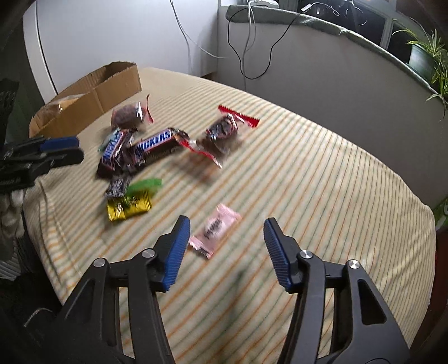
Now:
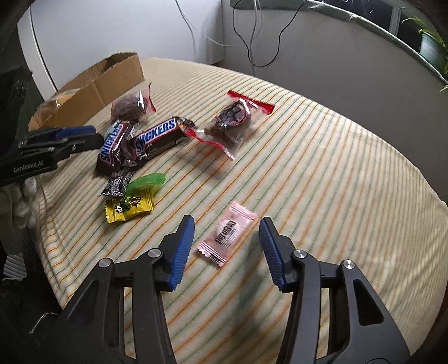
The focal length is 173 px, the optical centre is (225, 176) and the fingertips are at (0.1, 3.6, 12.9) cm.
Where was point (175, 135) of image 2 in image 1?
[170, 145]
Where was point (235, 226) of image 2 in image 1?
[221, 224]
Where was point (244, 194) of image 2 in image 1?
[229, 197]
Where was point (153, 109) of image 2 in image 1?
[151, 119]
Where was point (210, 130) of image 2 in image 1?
[201, 141]
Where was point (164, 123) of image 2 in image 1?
[161, 133]
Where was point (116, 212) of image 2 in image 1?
[117, 210]
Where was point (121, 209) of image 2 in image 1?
[122, 208]
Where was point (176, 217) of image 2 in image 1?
[170, 216]
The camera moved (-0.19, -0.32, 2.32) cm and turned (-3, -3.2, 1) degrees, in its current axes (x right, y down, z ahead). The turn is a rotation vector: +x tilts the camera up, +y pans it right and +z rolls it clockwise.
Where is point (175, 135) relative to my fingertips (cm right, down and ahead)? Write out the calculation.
Match in image 1: (170, 145)
Lens distortion: small
With the camera's turn undone = (170, 145) rotated by (3, 3.2, -1) degrees = (179, 137)
Shift in x = 179 - 175 = 4 px, too small to triangulate
Depth by eye: about 16.6 cm
Right of the camera: about -5.1 cm
Down from the camera: about -4.1 cm
Offset = (right, down, depth) - fingertips = (-5.1, -4.1, 16.6) - (0.1, 3.6, 12.9) = (-5.2, -7.7, 3.7) cm
If I closed now, would that point be between the fingertips? no
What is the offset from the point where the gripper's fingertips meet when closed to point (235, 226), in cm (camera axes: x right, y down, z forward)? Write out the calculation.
Match in image 1: (221, 224)
Lens distortion: small
With the camera's turn undone = (221, 224) rotated by (3, 3.2, -1) degrees = (231, 214)
Shift in y = 214 - 226 = -12 px
Pixels from centre = 214 - 176 = 38 px
Depth = (focal length * move down - pixels from centre * move ahead) / shift = (173 * (-0.32) - 38 * 2.32) / (-12) = (-55.36 - 88.16) / (-12) = -143.52 / (-12) = 12.0 cm
Right of the camera = (x - centre x) * depth / focal length = (235 - 225) * 12.0 / 173 = 0.7 cm
Down from the camera = (y - centre y) * depth / focal length = (226 - 176) * 12.0 / 173 = 3.5 cm
Offset = (right, down, depth) - fingertips = (0.7, 3.5, 12.0) - (0.1, 3.6, 12.9) = (0.6, -0.1, -0.9) cm
If I closed now, would that point be between the fingertips? yes
